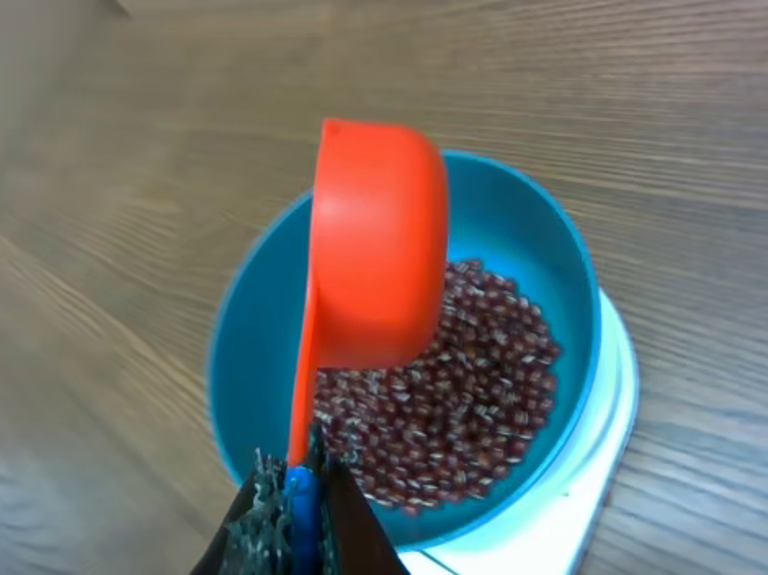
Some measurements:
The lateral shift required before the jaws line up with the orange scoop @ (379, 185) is 13 mm to the right.
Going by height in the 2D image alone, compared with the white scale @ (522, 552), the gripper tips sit higher.
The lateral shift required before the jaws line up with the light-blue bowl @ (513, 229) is 87 mm to the right.
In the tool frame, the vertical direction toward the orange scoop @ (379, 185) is up.
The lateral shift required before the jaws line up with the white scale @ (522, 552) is 86 mm to the right.
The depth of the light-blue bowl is 236 mm.
